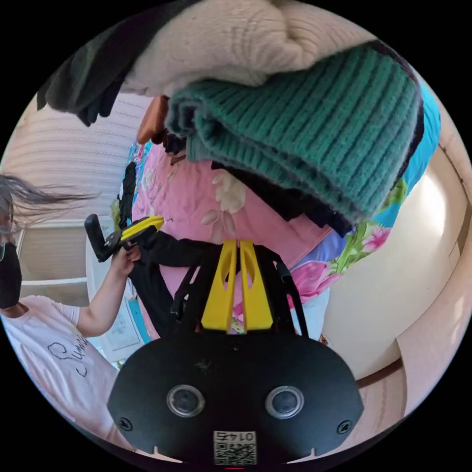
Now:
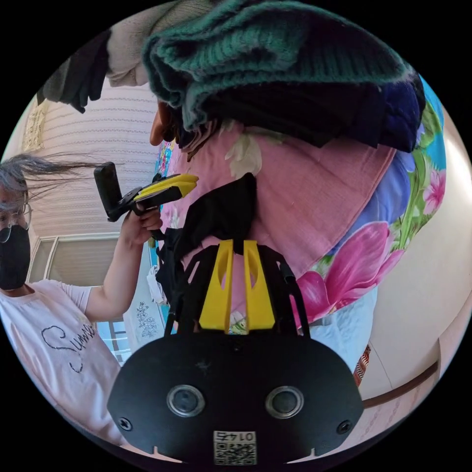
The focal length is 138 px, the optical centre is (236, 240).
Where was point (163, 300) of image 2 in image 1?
[132, 293]
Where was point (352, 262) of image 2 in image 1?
[297, 281]
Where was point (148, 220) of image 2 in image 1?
moved
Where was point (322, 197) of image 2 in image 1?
[283, 241]
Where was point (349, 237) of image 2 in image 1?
[296, 267]
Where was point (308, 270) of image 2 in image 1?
hidden
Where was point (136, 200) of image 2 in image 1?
moved
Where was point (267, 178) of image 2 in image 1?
[247, 215]
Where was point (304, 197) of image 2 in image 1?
[271, 238]
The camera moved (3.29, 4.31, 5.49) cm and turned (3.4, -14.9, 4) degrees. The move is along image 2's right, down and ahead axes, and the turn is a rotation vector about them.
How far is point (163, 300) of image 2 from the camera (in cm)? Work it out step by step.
Match in image 1: (132, 293)
Lens distortion: too large to triangulate
Estimated depth ≈ 86.0 cm
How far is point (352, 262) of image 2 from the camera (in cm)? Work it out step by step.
Match in image 1: (297, 281)
Lens distortion: too large to triangulate
Estimated depth ≈ 10.2 cm
